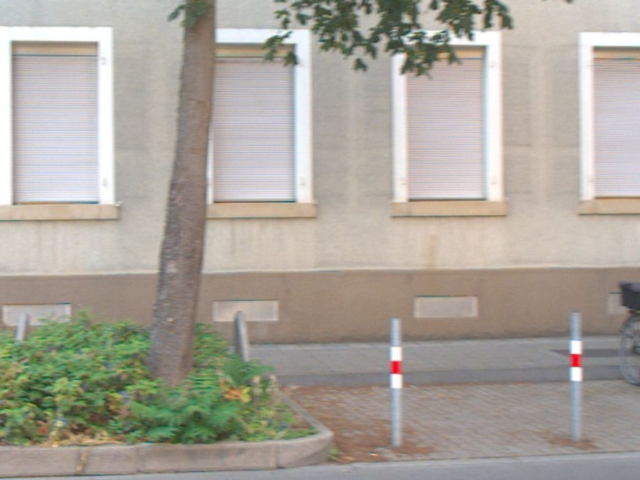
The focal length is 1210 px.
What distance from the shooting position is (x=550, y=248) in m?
16.1

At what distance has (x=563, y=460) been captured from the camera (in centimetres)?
896

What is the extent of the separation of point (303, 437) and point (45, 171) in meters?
7.31

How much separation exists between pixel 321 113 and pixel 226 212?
1.71m

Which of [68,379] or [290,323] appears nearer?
[68,379]

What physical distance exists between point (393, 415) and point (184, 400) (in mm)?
2723

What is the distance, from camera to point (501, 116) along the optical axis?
627 inches

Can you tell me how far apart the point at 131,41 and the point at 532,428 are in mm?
7465

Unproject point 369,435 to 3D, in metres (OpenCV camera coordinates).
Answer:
(0.39, 1.47, 9.61)

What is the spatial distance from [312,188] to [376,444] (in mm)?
6464

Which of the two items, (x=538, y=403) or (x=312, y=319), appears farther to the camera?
(x=312, y=319)

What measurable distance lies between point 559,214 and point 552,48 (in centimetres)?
207

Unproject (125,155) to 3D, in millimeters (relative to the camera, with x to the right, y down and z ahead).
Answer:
(-2428, -1002, 14937)

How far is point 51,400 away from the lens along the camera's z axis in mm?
8749

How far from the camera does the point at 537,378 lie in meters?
13.1

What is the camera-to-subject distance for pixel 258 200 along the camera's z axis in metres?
15.4

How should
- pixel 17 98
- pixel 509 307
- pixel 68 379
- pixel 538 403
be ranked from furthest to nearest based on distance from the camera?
pixel 509 307 > pixel 17 98 > pixel 538 403 > pixel 68 379

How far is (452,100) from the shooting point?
1595 centimetres

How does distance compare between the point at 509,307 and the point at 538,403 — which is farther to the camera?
the point at 509,307

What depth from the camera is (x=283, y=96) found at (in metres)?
15.5

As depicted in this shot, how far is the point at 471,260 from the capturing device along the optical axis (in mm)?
15846

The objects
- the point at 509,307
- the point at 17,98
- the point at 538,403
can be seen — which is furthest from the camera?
the point at 509,307

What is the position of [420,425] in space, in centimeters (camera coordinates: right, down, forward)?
(84, 148, 1027)
